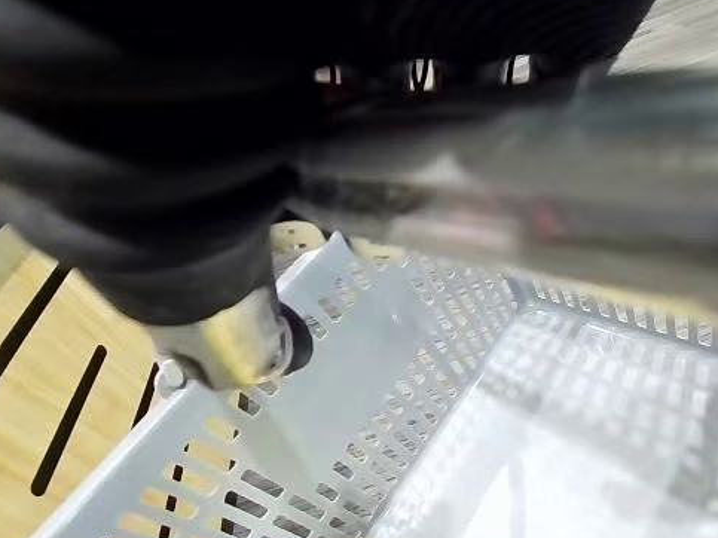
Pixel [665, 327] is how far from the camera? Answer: Around 298 mm
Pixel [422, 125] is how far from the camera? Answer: Around 64 mm
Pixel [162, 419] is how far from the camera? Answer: Around 185 mm
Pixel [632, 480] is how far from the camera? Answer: Around 260 mm
